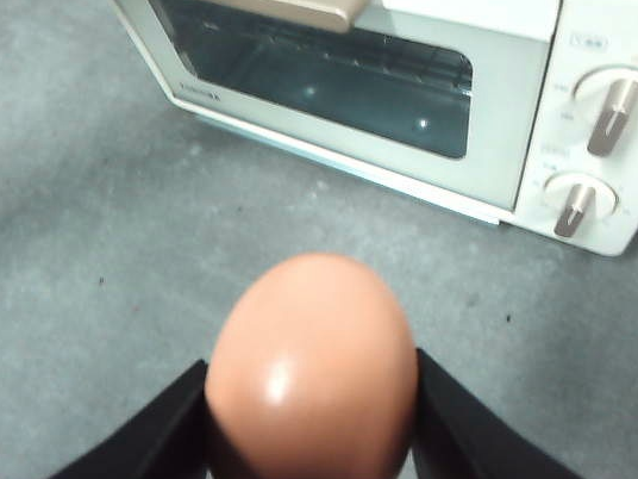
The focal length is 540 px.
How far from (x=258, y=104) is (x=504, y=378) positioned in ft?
0.830

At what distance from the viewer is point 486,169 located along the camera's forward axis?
32.4 cm

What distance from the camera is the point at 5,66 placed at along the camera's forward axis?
58.2 centimetres

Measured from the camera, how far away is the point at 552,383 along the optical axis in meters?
0.327

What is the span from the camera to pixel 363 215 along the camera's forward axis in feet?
1.337

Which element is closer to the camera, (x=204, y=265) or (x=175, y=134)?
(x=204, y=265)

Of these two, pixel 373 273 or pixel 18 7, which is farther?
pixel 18 7

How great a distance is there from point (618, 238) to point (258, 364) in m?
0.286

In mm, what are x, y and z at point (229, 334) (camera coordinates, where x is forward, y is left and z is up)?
(101, 17, -18)

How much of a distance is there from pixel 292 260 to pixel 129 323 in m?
0.325

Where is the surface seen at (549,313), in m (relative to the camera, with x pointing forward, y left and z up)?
(0.347, -0.147, -0.048)

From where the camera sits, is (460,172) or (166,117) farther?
(166,117)

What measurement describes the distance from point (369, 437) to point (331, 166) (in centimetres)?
35.1

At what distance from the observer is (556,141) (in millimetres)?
271

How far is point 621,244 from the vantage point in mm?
315

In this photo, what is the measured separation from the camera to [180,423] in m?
0.091

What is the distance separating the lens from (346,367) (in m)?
0.090

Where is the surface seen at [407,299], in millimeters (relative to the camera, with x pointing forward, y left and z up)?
(369, -61, -41)

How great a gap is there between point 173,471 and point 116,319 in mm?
340

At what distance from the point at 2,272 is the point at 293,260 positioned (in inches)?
16.67

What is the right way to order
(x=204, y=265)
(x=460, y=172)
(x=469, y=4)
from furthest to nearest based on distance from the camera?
(x=204, y=265) > (x=460, y=172) > (x=469, y=4)

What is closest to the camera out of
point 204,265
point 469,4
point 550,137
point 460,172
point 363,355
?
point 363,355

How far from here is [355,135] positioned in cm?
36.7
